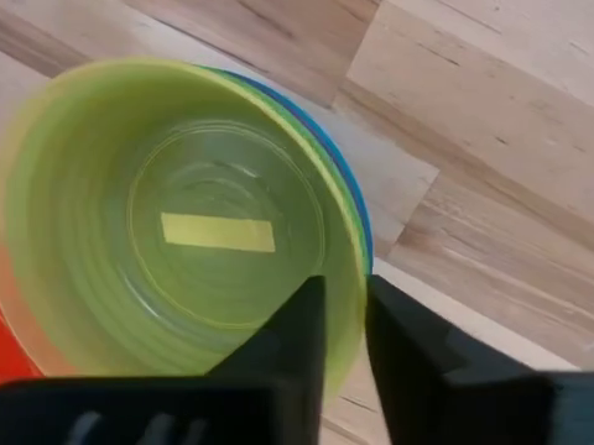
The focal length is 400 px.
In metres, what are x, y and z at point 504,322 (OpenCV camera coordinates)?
(0.088, 0.042, 0.166)

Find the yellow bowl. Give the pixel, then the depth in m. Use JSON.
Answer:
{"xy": [167, 223], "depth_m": 0.158}

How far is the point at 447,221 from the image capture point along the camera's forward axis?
0.525 ft

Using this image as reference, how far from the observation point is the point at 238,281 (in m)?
0.16

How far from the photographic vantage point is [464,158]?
0.15 metres

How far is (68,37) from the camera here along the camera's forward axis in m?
0.18

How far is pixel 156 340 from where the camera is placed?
152 mm

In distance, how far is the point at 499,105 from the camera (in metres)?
0.14

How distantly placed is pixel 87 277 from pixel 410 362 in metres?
0.12

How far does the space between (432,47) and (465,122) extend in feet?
0.10

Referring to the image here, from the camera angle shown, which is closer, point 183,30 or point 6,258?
point 6,258

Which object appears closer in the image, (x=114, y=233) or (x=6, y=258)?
(x=6, y=258)

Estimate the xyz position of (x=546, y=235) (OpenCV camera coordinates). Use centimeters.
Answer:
(9.7, 0.5, 15.3)

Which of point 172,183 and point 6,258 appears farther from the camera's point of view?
point 172,183

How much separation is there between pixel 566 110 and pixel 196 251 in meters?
0.15

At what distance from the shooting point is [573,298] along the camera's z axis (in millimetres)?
157

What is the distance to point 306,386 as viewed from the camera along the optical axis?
5.9 centimetres
